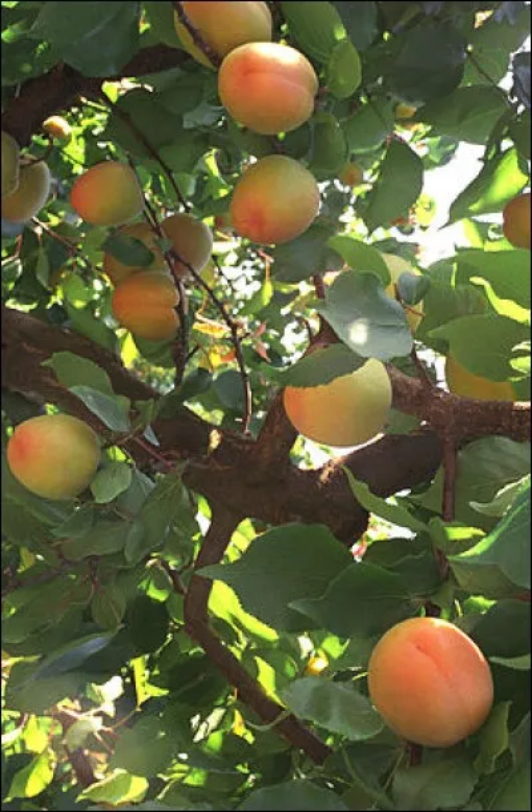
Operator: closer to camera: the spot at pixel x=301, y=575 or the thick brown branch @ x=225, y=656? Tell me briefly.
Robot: The nearer one is the spot at pixel x=301, y=575.
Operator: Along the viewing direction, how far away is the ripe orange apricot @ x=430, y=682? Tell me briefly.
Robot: The camera is 54.8 cm from the ripe orange apricot @ x=430, y=682.
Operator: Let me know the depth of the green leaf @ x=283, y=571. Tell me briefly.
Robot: About 61.1 cm from the camera.
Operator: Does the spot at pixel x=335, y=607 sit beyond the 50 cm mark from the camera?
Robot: yes
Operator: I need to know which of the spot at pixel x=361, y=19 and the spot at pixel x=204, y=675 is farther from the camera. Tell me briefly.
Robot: The spot at pixel x=204, y=675, by depth.
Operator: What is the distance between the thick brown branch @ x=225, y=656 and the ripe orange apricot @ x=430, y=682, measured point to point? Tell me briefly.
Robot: I get 23.9 cm.
